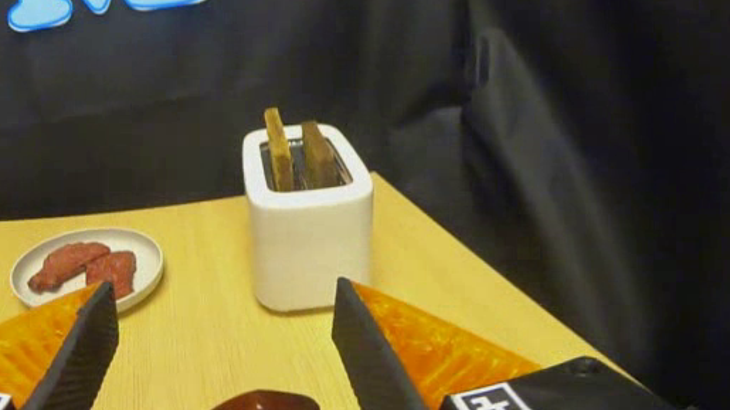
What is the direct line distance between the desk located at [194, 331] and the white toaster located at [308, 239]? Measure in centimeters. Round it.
17 cm
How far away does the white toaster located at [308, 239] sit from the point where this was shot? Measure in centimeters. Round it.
41 cm
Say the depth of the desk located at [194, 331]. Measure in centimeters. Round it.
43 cm
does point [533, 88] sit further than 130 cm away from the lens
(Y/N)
N
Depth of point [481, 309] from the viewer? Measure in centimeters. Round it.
45 cm
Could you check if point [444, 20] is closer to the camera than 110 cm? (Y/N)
Y
